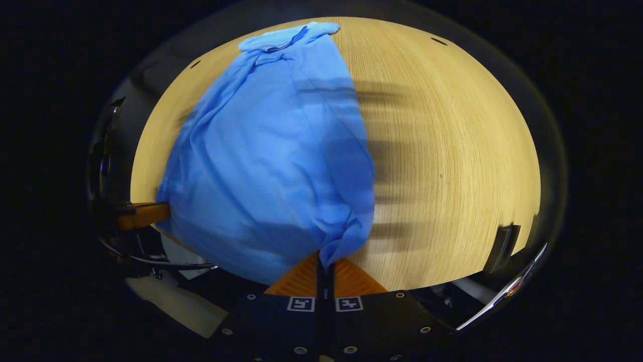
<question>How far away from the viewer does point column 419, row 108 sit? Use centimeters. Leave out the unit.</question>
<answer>13.6</answer>
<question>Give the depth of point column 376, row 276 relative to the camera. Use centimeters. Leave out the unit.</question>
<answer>12.3</answer>
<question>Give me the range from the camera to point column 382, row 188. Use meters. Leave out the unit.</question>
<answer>0.133</answer>
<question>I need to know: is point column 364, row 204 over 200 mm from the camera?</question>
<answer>No.</answer>
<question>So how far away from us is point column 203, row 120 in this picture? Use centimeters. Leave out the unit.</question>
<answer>16.2</answer>
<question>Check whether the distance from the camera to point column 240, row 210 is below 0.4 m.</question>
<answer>Yes.</answer>
